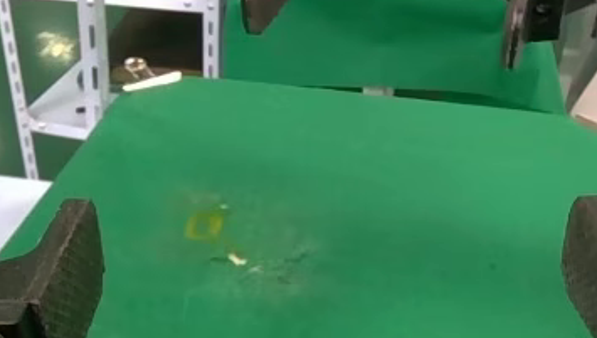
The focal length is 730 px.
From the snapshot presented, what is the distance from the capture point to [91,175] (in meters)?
0.686

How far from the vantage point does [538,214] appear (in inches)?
27.11

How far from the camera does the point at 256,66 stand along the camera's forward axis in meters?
1.392

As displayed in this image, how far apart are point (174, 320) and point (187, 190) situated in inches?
6.38

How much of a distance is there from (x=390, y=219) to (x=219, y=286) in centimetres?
17.7

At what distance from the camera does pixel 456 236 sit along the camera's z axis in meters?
0.654

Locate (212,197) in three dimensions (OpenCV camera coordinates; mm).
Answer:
(-79, 27, 673)

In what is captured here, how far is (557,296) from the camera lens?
1.961 feet

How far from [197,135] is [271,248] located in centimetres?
18.8

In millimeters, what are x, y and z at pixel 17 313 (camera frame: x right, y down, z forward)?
(-45, 23, 115)

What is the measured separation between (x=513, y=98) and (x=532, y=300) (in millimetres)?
767

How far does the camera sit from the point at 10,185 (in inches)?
31.90

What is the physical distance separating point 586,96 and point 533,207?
1.278 m

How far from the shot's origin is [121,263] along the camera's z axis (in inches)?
23.23

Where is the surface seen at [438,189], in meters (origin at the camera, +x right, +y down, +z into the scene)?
(0.134, 0.020, 0.710)

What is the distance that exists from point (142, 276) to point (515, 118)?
46.4cm

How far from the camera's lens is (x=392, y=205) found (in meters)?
0.681

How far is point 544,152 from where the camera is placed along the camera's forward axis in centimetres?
77.5
